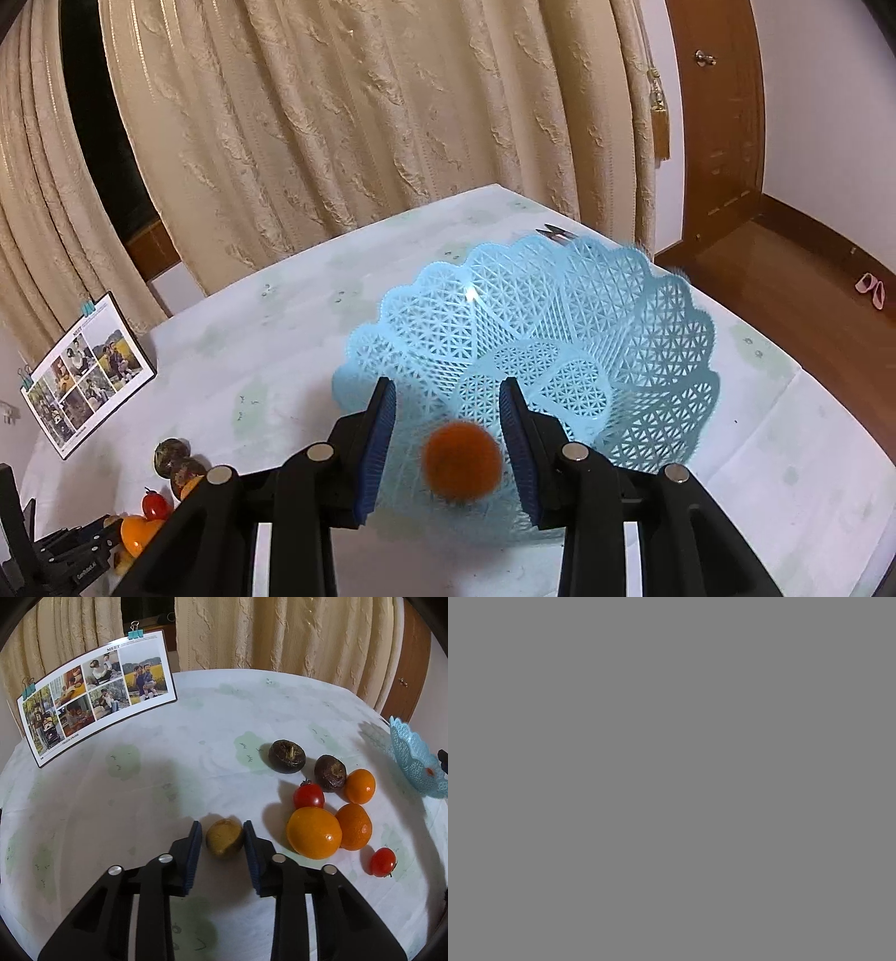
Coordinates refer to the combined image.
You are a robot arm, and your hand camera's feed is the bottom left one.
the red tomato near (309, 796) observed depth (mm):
127
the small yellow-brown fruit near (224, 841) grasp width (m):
0.025
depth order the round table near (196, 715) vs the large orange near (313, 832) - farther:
round table
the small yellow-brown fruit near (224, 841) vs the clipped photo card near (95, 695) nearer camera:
small yellow-brown fruit
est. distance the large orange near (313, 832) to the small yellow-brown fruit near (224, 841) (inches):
2.4
